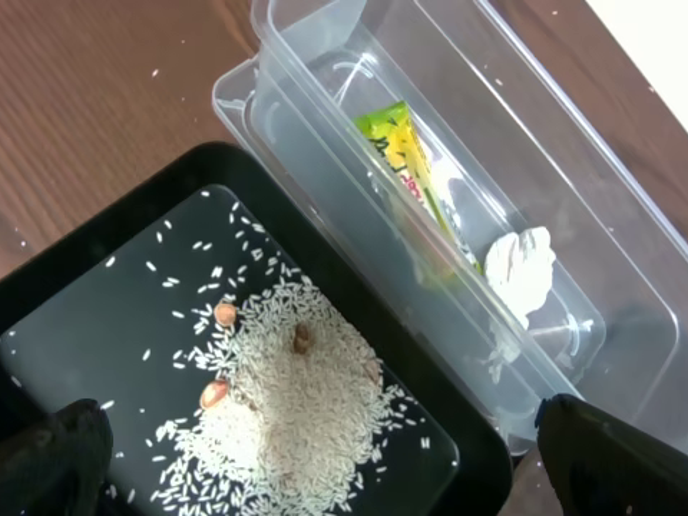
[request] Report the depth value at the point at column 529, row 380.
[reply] The point at column 529, row 380 sits about 25.7 centimeters away.
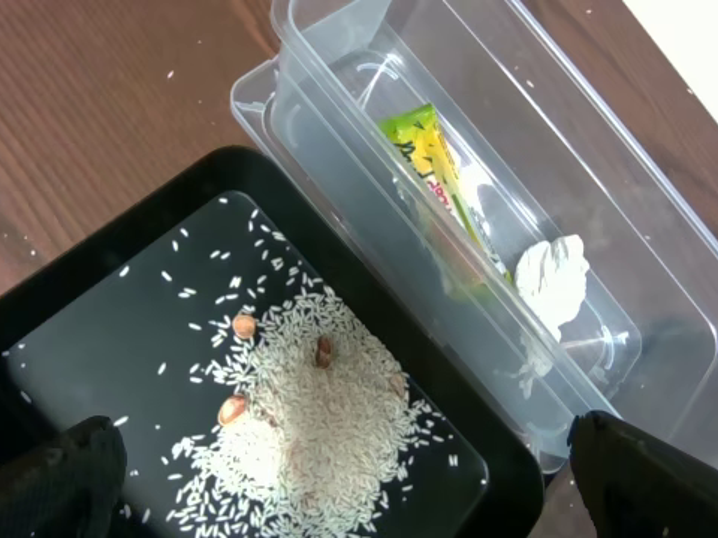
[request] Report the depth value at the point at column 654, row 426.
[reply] The point at column 654, row 426 sits about 29.1 centimeters away.
